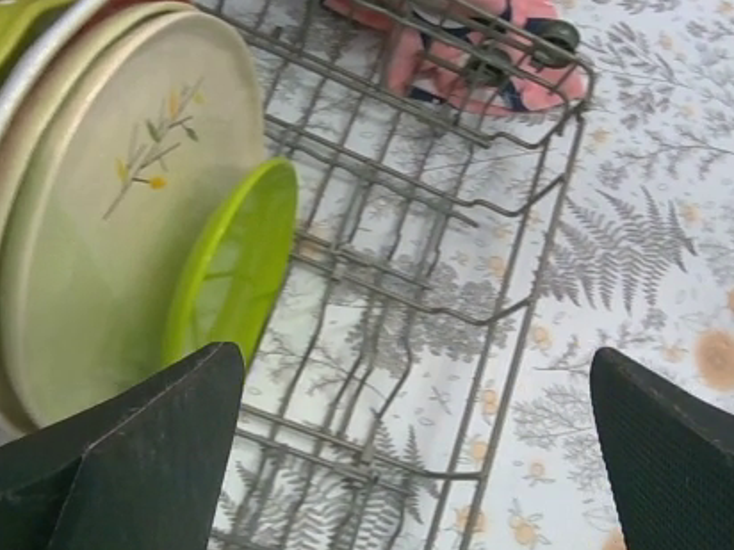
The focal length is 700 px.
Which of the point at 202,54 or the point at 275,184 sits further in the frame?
the point at 275,184

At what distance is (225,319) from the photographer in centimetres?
42.1

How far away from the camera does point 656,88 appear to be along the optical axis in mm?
580

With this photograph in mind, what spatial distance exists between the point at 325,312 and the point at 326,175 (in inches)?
3.73

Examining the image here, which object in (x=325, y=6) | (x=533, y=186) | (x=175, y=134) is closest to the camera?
(x=175, y=134)

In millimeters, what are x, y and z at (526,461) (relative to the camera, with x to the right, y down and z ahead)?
(107, 125, 462)

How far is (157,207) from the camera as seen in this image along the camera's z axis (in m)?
0.331

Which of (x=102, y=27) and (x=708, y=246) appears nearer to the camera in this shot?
(x=102, y=27)

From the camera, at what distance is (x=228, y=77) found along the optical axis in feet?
1.203

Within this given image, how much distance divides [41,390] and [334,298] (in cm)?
21.2

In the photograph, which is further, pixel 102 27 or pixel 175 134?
pixel 175 134

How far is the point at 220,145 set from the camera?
0.378 m

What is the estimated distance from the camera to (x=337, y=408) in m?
0.443

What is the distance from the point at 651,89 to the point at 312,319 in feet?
1.168

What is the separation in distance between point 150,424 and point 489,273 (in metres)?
0.408

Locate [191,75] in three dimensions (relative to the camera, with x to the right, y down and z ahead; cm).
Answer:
(-8.1, -9.2, 33.0)

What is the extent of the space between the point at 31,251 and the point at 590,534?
38.5 cm

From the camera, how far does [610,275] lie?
517 mm

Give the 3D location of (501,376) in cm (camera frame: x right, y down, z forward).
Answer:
(9.3, 7.0, 47.5)

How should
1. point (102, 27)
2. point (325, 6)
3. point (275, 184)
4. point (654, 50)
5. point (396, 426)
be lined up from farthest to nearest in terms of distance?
1. point (654, 50)
2. point (325, 6)
3. point (396, 426)
4. point (275, 184)
5. point (102, 27)

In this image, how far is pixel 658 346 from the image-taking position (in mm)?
510

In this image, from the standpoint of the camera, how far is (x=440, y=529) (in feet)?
1.437

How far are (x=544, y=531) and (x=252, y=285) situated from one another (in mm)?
248
